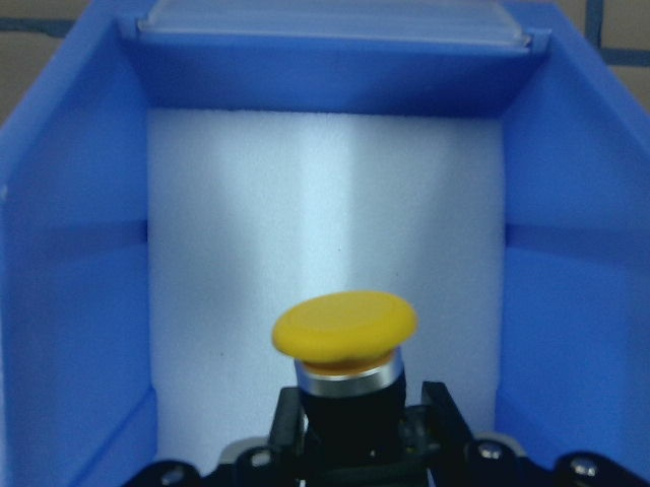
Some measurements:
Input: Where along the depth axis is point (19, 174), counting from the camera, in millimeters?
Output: 123 millimeters
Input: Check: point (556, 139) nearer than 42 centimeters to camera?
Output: Yes
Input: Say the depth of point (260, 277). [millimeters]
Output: 230 millimeters
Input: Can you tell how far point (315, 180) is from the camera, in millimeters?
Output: 229 millimeters
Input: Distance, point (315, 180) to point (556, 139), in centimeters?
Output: 10.6 centimeters
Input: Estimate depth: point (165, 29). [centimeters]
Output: 18.3 centimeters
